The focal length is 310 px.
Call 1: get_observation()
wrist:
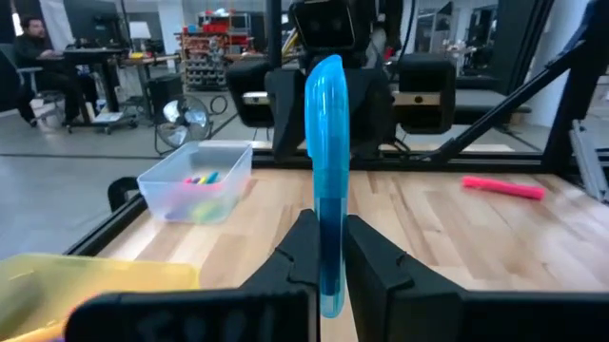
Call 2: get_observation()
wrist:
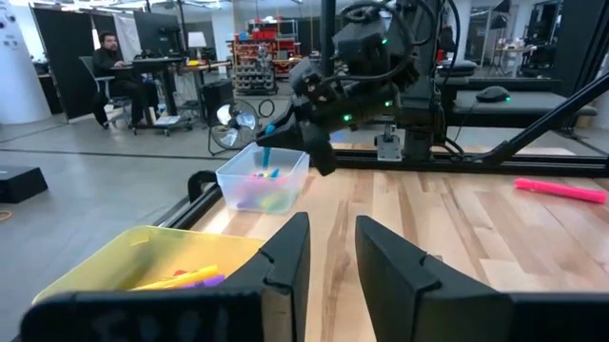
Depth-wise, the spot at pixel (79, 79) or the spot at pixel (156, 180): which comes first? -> the spot at pixel (156, 180)
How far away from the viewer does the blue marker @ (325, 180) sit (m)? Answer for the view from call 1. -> ~0.10 m
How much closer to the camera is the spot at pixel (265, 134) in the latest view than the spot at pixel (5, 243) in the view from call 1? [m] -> 1.30 m
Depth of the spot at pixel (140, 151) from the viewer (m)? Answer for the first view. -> ~3.08 m
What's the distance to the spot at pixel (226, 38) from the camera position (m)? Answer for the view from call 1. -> ~4.66 m
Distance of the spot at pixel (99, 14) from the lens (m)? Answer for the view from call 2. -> ~3.76 m
